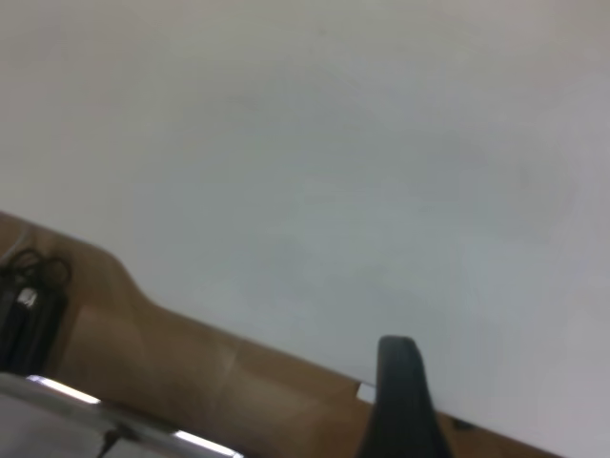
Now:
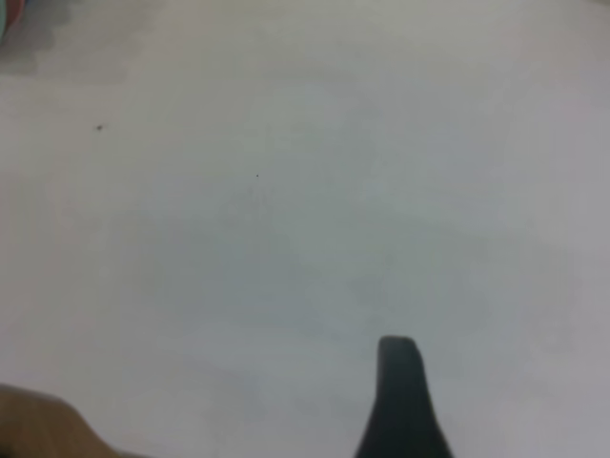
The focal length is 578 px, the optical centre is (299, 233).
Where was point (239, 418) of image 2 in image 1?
[281, 294]
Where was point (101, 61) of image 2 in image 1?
out of view
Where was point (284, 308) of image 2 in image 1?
[337, 189]
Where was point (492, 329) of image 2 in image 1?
[557, 236]
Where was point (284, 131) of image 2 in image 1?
out of view
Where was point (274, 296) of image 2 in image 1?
[328, 174]
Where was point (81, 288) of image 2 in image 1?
[131, 144]
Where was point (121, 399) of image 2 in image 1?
[168, 261]
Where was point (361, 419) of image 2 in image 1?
[402, 311]
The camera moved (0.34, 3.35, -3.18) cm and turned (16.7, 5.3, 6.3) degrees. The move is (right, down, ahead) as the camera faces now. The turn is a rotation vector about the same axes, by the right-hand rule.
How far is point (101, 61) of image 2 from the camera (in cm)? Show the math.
In image 1: out of view, so can't triangulate
Estimated depth ≈ 59.6 cm
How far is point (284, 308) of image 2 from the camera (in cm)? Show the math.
In image 1: (337, 189)
Lens distortion: small
Corrected for the turn = (337, 189) rotated by (-16.7, -5.3, -6.3) degrees = (288, 358)
Disparity in y = 358 − 308 = 50 px
Pixels from centre = 358 − 233 = 125 px
Depth = (focal length × move down − pixels from centre × move ahead) / disparity = (578 × 3.35 − 125 × (-3.18)) / 50 = (1936.3 − (-397.5)) / 50 = 2333.8 / 50 = 46.7 cm
